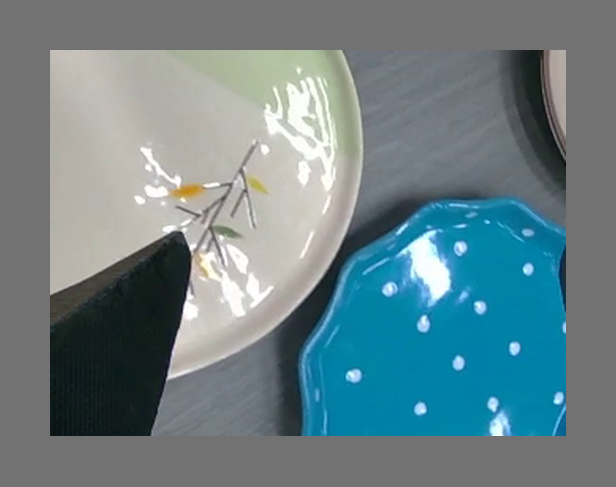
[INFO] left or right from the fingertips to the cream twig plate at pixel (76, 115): left
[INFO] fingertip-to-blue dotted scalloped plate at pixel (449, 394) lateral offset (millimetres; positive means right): 35
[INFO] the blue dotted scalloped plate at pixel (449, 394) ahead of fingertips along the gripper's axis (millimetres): 41
